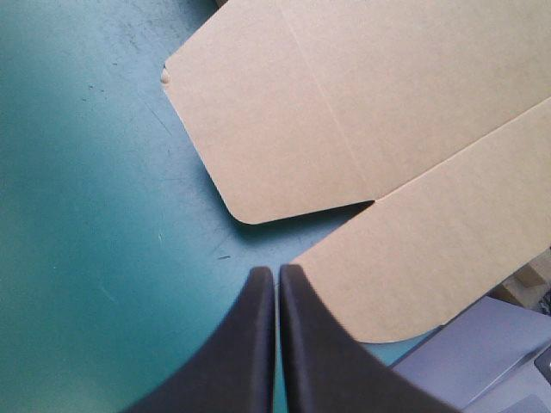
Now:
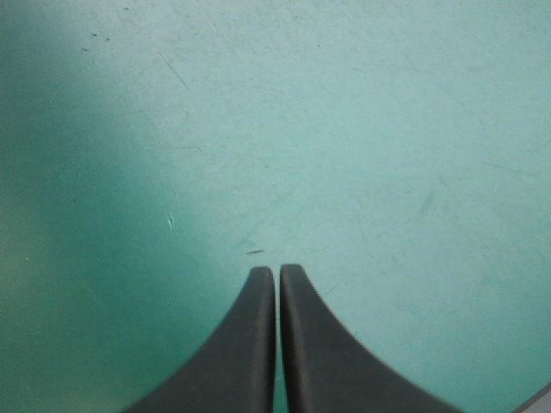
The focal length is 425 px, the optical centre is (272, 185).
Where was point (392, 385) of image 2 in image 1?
on the gripper
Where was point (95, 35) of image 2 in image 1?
[91, 87]
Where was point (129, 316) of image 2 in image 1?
[133, 306]
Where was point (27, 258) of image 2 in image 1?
[53, 267]
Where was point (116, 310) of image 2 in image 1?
[124, 302]
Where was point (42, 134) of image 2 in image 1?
[55, 170]
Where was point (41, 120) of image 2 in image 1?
[54, 159]
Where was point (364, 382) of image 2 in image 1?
on the gripper
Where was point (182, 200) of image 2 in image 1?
[168, 220]
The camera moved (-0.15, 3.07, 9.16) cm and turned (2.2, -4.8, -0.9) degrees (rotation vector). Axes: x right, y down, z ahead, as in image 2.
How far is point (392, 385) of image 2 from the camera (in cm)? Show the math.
Match in image 1: it moves with the camera, so can't triangulate
Depth ≈ 6.3 cm
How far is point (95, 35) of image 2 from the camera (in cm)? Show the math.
Match in image 1: (91, 87)
Lens distortion: small
Corrected for the turn = (91, 87) rotated by (-2.2, 4.8, 0.9) degrees = (134, 104)
Shift in y = 104 − 35 = 69 px
Pixels from centre = 104 − 185 = -81 px
Depth = (focal length × move down − pixels from centre × move ahead) ÷ shift = (425 × 3.07 − (-81) × 9.16) ÷ 69 = (1304.75 − (-741.96)) ÷ 69 = 2046.71 ÷ 69 = 29.7 cm
